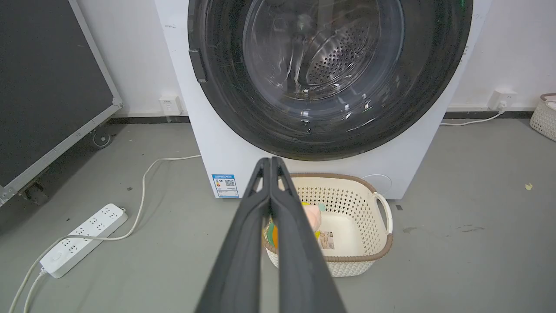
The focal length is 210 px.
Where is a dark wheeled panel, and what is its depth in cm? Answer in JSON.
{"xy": [47, 91], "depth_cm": 75.1}
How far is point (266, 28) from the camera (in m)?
0.413
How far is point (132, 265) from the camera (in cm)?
58.6
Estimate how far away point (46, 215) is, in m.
0.749
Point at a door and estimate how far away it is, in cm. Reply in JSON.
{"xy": [216, 95], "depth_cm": 44.4}
